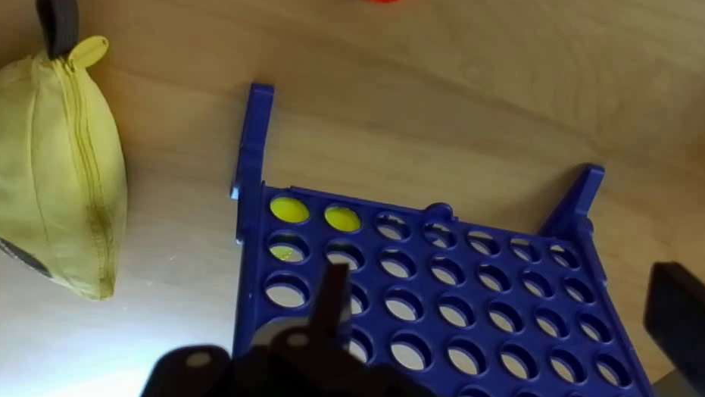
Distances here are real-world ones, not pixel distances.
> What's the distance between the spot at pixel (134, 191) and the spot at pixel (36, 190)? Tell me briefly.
~7.4 cm
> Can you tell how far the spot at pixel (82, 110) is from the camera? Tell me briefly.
Roughly 33.9 cm from the viewpoint.
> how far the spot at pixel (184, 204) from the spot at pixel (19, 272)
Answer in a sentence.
It's about 16.4 cm.
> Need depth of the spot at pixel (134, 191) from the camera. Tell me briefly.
Maybe 42.7 cm.
